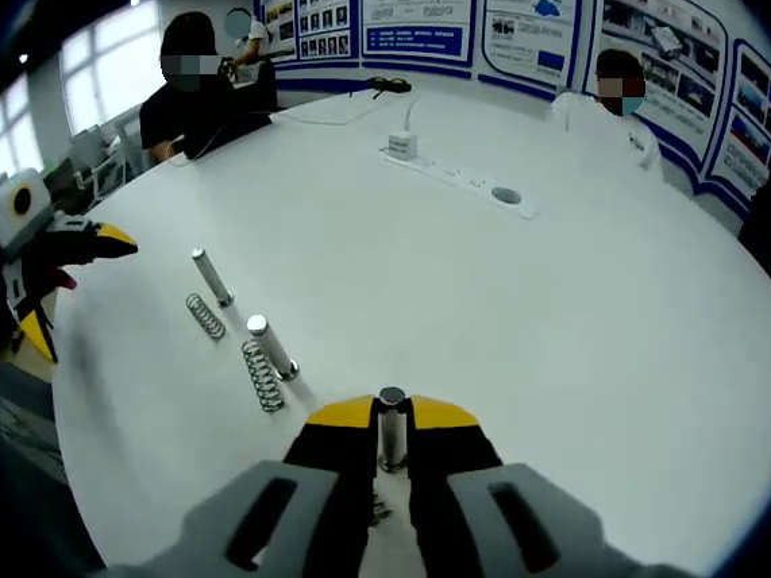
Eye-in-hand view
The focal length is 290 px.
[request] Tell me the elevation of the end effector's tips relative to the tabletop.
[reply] The tips are 42 mm up.
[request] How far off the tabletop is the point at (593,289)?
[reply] Its height is 0 mm.
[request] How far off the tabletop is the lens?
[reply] The camera is at 173 mm.
